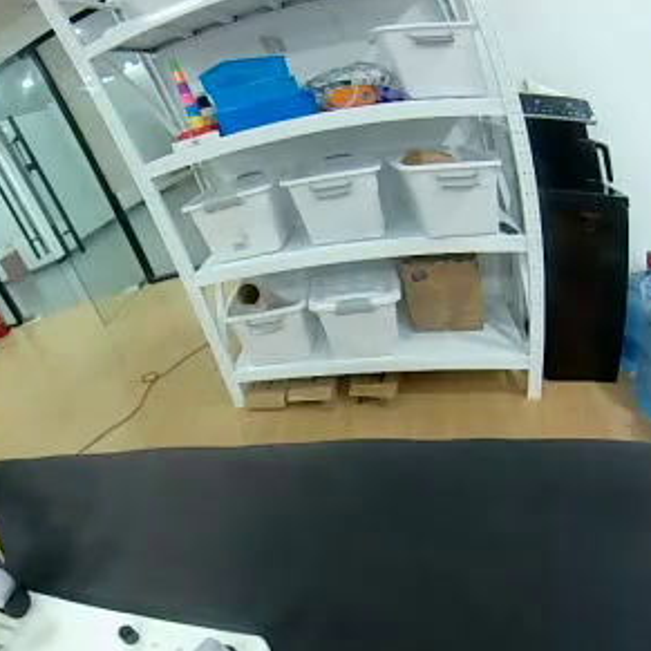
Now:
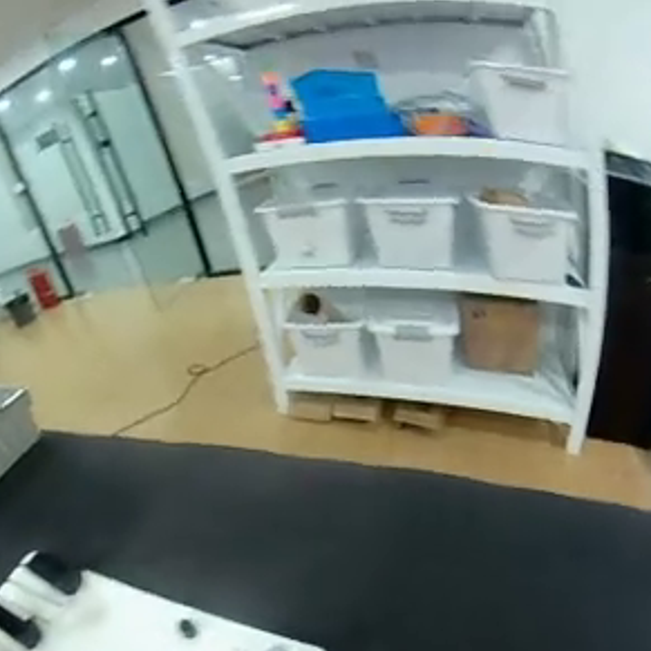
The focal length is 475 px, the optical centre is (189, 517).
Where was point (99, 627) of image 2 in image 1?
[49, 645]
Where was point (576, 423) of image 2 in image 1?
[533, 368]
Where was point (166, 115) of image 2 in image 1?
[88, 129]
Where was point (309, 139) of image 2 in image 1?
[225, 131]
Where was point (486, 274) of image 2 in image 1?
[419, 235]
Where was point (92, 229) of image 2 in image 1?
[32, 253]
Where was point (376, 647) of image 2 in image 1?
[312, 626]
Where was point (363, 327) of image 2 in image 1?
[305, 308]
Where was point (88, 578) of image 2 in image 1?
[36, 599]
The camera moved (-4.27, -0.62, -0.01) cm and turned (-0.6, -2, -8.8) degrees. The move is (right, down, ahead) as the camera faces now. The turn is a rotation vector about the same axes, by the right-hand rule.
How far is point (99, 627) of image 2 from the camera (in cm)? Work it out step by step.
Same point in image 1: (49, 645)
Lens distortion: too large to triangulate
Depth by eye ≈ 36.1 cm
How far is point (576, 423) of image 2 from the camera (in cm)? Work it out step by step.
Same point in image 1: (533, 368)
Lens distortion: too large to triangulate
Depth by eye ≈ 116.9 cm
